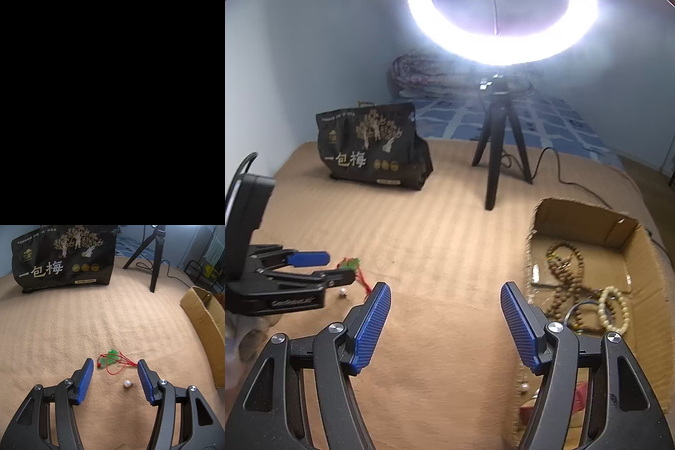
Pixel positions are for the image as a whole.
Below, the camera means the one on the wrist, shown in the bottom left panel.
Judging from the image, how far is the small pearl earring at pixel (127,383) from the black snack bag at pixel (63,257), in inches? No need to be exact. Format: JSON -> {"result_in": 10}
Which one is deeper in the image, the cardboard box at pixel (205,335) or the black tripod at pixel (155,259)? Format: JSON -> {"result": "black tripod"}
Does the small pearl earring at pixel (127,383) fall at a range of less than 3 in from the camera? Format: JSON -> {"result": false}
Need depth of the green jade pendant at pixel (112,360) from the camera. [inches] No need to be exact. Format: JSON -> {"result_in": 6}
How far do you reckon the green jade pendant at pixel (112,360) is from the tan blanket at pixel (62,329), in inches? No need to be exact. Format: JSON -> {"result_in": 4}
